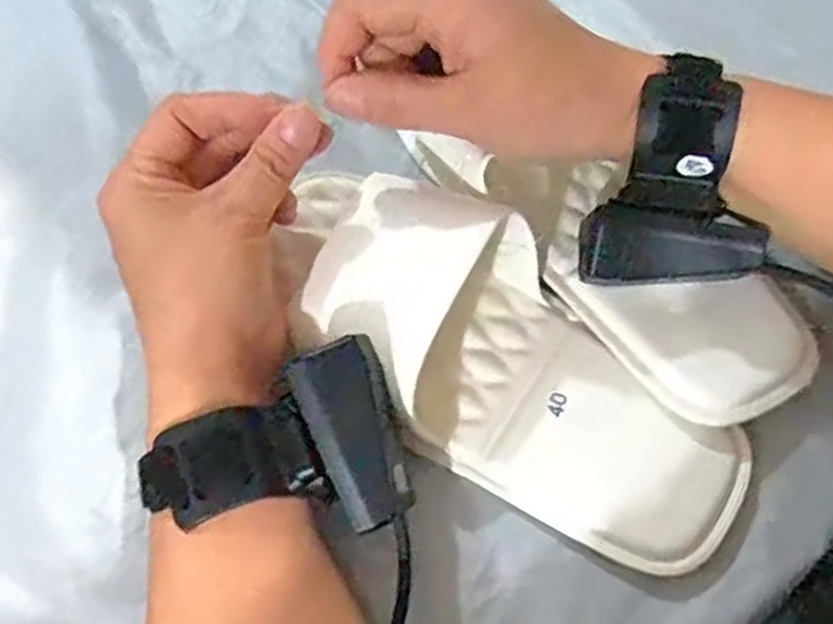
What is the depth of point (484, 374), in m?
0.32
